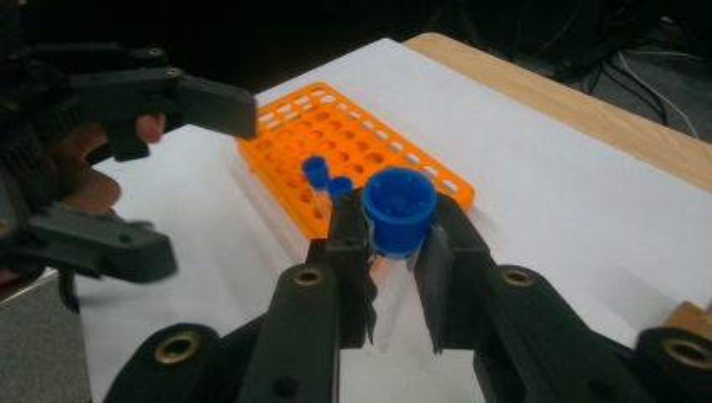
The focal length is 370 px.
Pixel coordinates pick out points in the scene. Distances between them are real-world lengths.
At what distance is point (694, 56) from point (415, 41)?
160.8 cm

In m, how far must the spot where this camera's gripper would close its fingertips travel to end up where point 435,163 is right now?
0.215

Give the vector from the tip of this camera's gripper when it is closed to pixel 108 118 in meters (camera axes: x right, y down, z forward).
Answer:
(-0.127, -0.046, 0.061)

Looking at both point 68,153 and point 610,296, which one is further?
point 610,296

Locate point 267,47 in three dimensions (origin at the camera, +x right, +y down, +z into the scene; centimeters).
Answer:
(-26.2, -45.8, 108.9)

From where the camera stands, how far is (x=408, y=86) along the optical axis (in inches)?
19.22

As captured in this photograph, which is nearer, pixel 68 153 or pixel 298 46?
pixel 68 153

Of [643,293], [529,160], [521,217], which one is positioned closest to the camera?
[643,293]

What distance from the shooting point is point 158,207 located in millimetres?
389

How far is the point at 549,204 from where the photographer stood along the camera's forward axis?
1.085ft

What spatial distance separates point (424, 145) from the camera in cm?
40.6

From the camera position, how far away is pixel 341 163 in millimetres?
330

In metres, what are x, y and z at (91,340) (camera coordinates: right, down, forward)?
(-0.216, 0.114, 0.296)

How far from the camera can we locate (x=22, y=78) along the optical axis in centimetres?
15.5

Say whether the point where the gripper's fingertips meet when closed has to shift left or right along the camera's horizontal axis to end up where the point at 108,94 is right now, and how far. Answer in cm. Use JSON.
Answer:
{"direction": "left", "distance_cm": 12.4}

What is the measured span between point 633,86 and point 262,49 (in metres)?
1.437

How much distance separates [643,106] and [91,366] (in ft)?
5.744

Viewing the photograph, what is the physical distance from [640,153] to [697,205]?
9.4cm

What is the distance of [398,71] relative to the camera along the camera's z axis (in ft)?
1.697

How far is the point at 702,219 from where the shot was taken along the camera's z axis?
0.301 meters

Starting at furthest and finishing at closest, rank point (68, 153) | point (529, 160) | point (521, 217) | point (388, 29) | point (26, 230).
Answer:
point (388, 29), point (529, 160), point (521, 217), point (68, 153), point (26, 230)

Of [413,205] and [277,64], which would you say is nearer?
[413,205]

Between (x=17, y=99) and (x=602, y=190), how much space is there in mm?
410

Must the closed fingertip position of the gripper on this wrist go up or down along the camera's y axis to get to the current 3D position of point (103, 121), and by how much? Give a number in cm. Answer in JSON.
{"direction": "up", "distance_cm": 4.6}

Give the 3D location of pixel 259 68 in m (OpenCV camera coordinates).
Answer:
(-0.289, -0.401, 1.097)

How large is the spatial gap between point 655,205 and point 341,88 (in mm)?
376

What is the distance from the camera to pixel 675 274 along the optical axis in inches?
10.72
